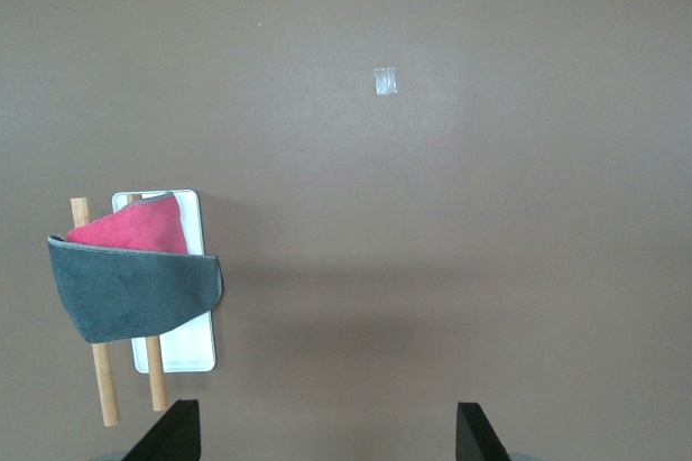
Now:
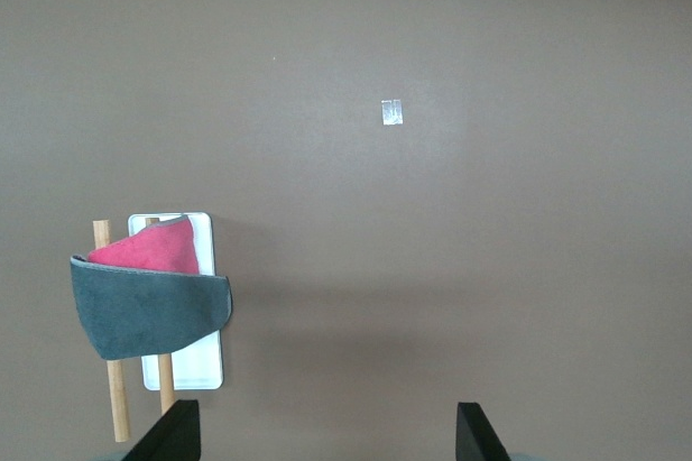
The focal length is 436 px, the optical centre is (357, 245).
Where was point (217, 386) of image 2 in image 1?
[209, 368]
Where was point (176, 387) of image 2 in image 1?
[166, 370]
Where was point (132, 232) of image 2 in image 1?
[115, 211]
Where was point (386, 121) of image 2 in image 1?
[379, 91]
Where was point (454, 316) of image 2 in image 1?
[452, 294]
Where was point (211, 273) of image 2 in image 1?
[200, 252]
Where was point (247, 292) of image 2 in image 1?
[238, 272]
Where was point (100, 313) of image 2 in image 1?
[82, 295]
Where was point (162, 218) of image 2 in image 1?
[145, 195]
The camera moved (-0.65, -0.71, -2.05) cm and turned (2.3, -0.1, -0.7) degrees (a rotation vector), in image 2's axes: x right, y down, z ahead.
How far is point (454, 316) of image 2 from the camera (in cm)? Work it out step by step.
Match in image 1: (452, 294)
Lens distortion: small
With the camera's turn undone = (452, 294) rotated by (-2.3, 0.1, 0.7) degrees = (453, 313)
Parallax in y = 313 - 316 = -3 px, too small to triangulate
Depth ≈ 57.6 cm
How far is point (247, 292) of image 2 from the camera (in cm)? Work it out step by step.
Match in image 1: (238, 272)
Lens distortion: small
With the camera's turn undone = (238, 272) rotated by (-2.3, 0.1, 0.7) degrees = (238, 288)
Parallax in x = 238 - 247 = -9 px, too small to triangulate
Depth ≈ 57.6 cm
